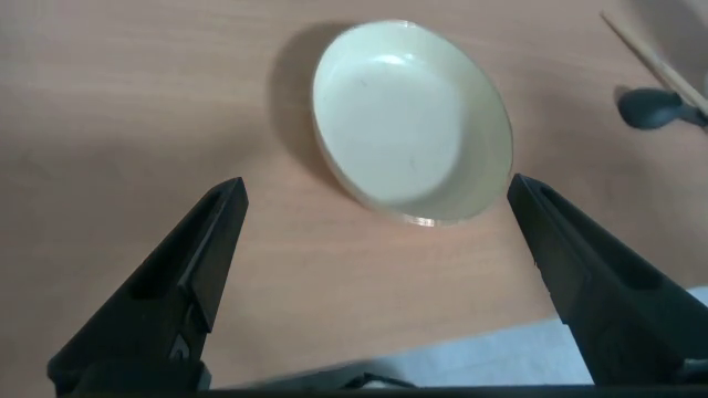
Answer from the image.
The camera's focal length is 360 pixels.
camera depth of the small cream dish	9.9 in
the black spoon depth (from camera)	13.1 in
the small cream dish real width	5.4 in
